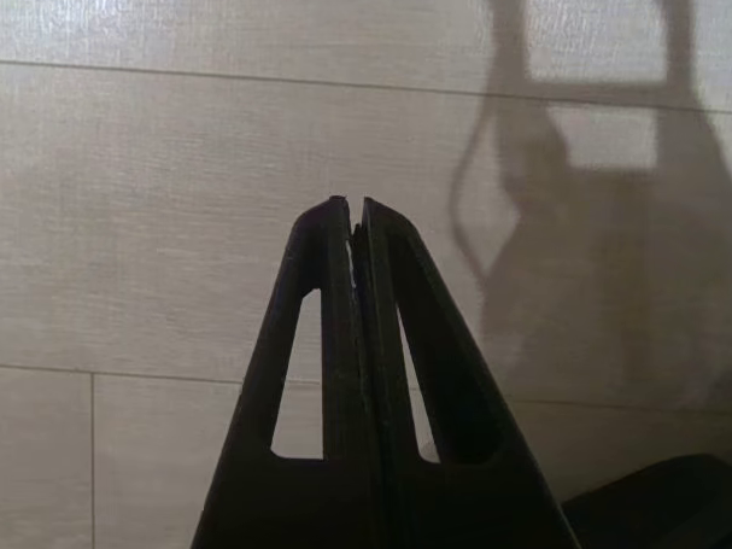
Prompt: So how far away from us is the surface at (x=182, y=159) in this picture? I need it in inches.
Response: 18.6 inches

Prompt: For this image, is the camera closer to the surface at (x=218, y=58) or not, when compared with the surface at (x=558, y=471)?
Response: Yep

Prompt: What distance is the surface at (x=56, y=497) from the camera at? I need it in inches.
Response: 20.8 inches

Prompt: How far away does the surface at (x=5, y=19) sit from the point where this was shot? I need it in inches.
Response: 17.2 inches

